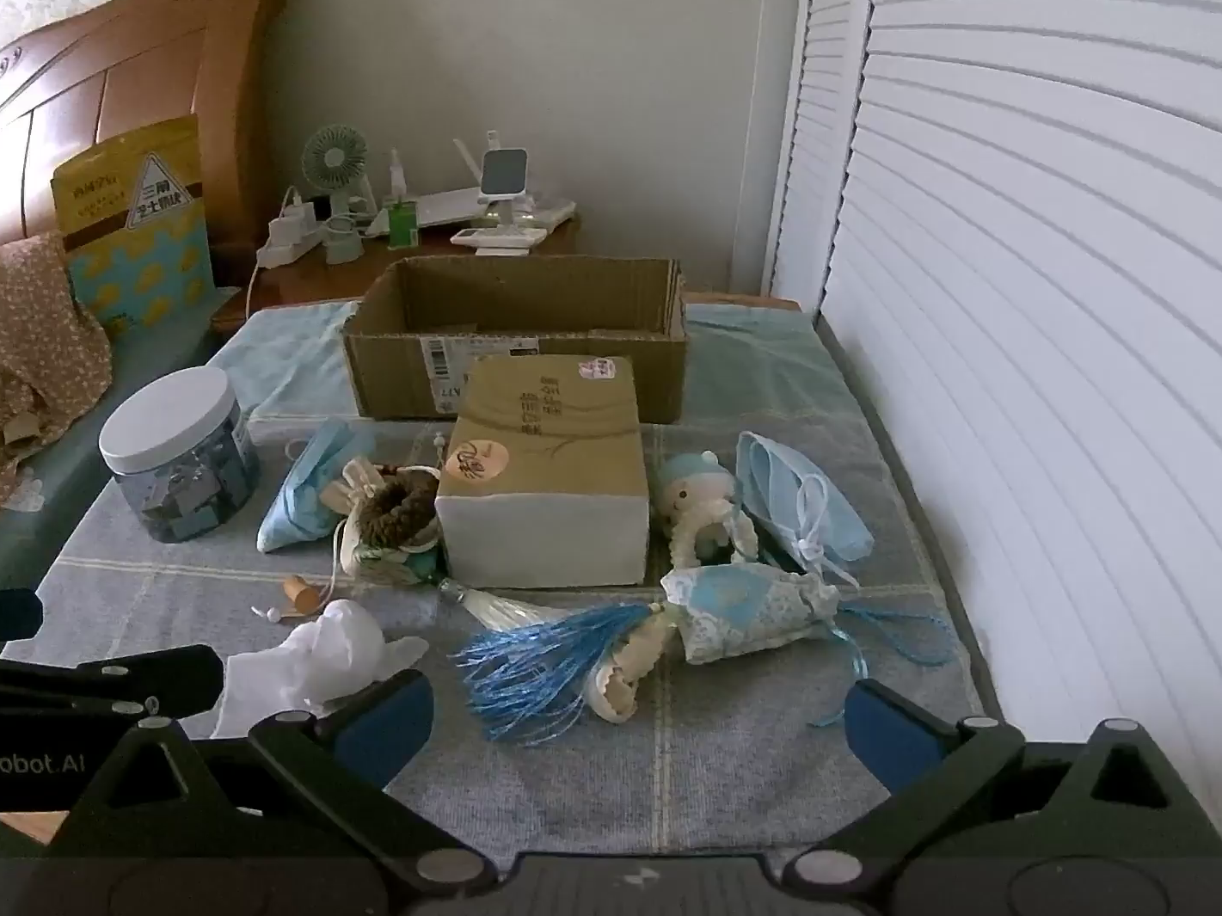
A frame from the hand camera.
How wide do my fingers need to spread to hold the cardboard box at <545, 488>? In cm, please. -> The cardboard box at <545, 488> measures 9.2 cm across.
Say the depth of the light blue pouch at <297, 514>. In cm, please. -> The light blue pouch at <297, 514> is at a depth of 30.4 cm.
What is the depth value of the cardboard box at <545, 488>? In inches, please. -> The distance between the lens and the cardboard box at <545, 488> is 10.9 in.
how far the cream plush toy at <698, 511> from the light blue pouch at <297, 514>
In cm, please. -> The direct distance between the cream plush toy at <698, 511> and the light blue pouch at <297, 514> works out to 20.7 cm.
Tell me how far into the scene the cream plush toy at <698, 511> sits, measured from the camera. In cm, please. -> Along the camera's viewing axis, the cream plush toy at <698, 511> is 29.8 cm out.
